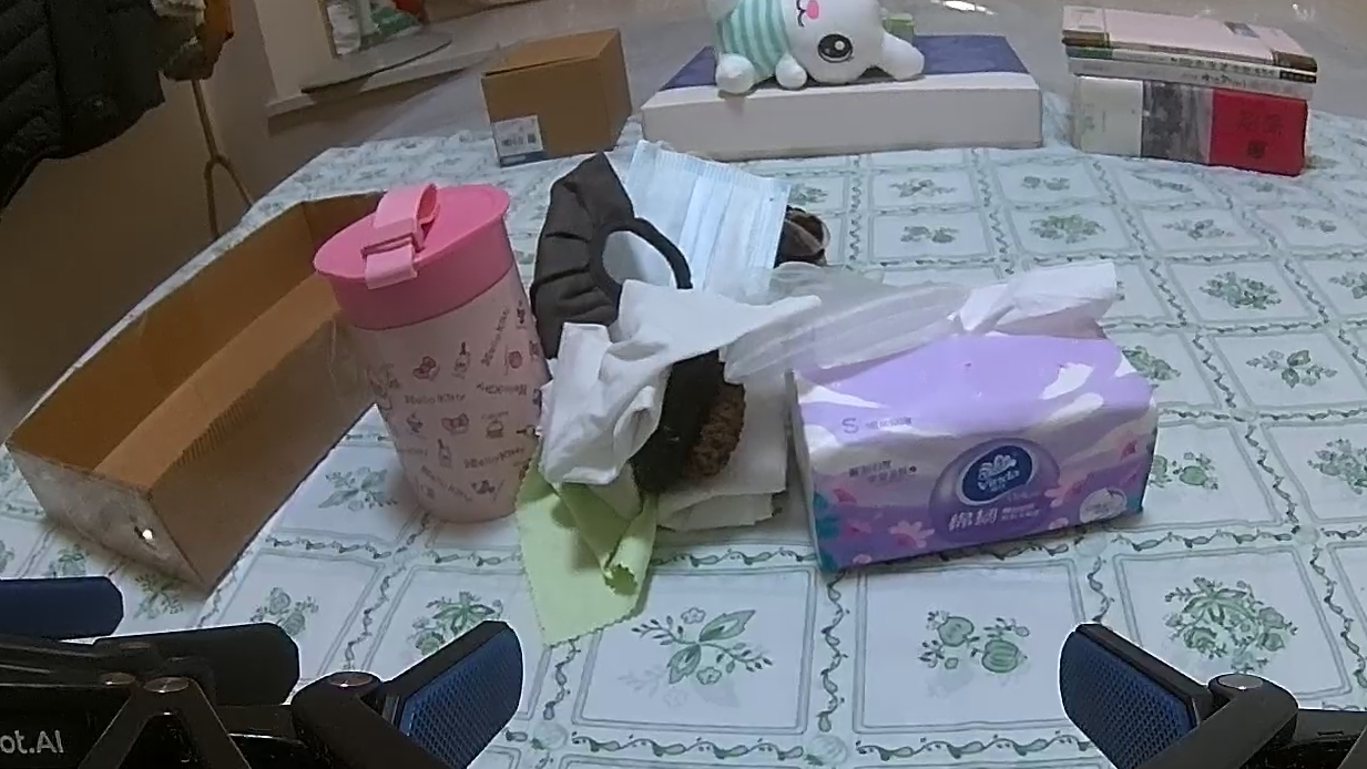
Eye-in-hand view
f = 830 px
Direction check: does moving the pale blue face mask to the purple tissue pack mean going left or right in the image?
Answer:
Right
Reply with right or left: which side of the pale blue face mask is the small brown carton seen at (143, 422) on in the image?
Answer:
Left
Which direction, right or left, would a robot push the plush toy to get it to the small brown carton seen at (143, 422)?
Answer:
Left
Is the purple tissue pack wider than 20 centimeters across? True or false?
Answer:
False
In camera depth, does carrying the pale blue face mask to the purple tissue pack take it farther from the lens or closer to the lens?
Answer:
Closer
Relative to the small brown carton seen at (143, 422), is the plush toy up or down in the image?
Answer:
Up
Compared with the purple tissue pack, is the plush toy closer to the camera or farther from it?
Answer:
Farther
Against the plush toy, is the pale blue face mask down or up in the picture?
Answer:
Down
